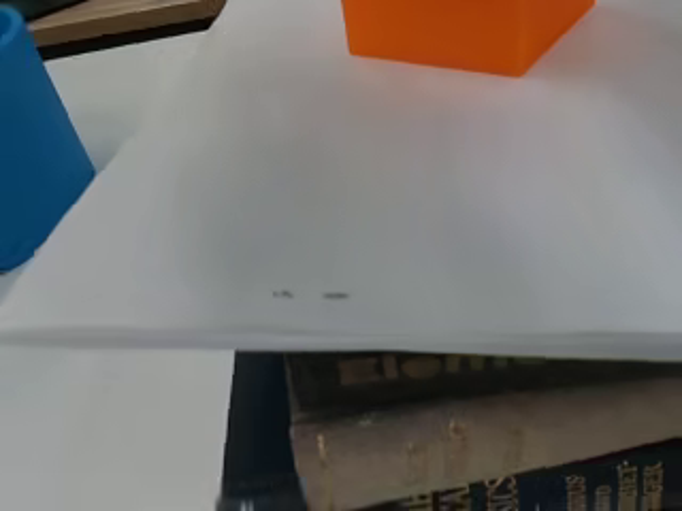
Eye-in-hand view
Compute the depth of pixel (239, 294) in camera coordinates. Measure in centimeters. 10.6 centimeters
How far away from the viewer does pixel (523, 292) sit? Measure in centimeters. 9.9 centimeters
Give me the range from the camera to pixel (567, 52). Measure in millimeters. 162 millimeters
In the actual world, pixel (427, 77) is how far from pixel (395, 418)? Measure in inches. 3.4 inches
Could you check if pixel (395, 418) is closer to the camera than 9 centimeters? no
